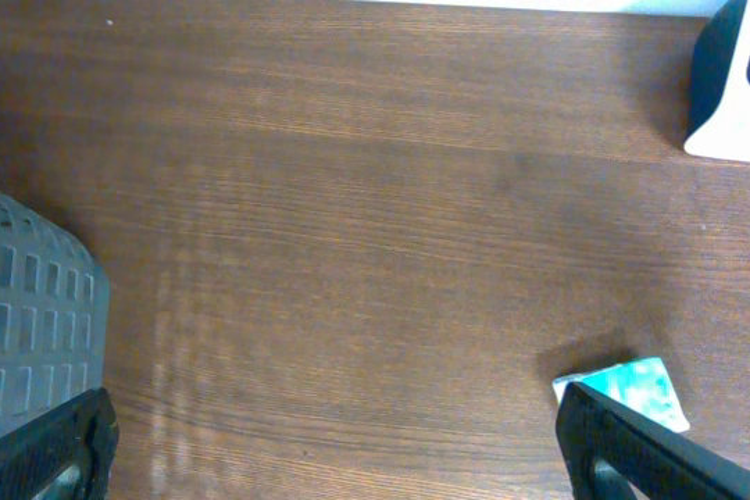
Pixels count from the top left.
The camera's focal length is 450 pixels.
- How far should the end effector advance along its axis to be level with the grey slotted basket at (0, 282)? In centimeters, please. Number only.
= 15.3
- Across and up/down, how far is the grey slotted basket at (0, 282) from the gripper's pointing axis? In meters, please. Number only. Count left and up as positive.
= [+0.197, -0.058]
